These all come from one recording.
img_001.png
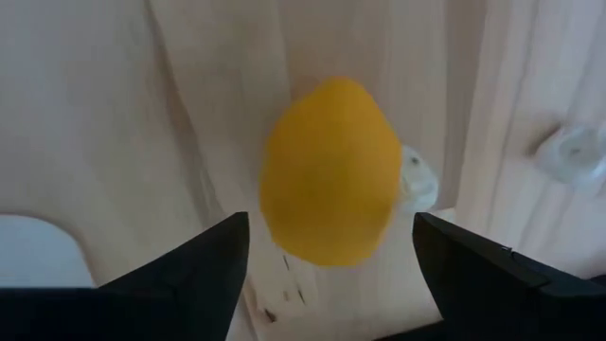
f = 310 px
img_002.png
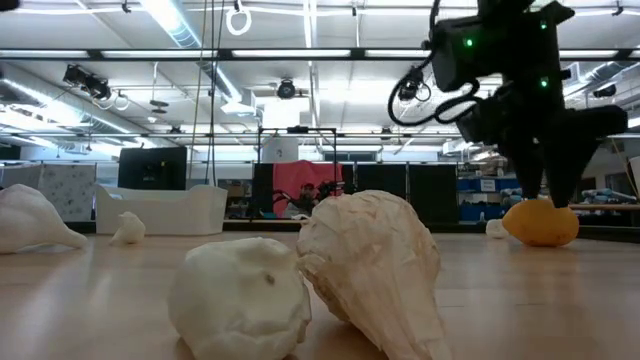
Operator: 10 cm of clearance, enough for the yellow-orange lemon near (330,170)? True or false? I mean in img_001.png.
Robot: true
